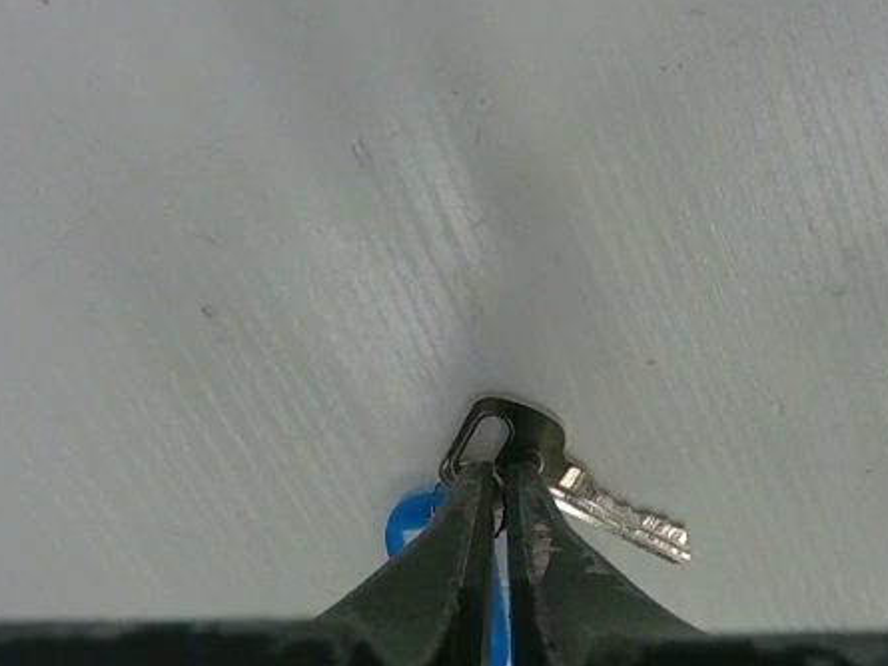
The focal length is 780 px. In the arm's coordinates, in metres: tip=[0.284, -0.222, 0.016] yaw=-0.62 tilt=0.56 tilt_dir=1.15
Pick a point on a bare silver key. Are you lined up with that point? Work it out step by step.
Bare silver key: pixel (535, 437)
Going straight down, the gripper lands at: (500, 471)
Error right in the picture: about 0.006 m
Error up in the picture: about 0.008 m
Picture right, in the arm's axes = (cos(yaw), sin(yaw)) = (cos(-0.62), sin(-0.62)) = (0.814, -0.581)
Picture up, in the arm's axes = (-sin(yaw), cos(yaw)) = (0.581, 0.814)
Move = error right * picture right + error up * picture up = 0.006 * (0.814, -0.581) + 0.008 * (0.581, 0.814) = (0.010, 0.003) m
New position = tip + move = (0.284, -0.222) + (0.010, 0.003) = (0.294, -0.219) m
Distance to move = sqrt(0.010^2 + 0.003^2) = 0.010 m
Lined up (within 0.02 m)? 0.010 < 0.02, so yes
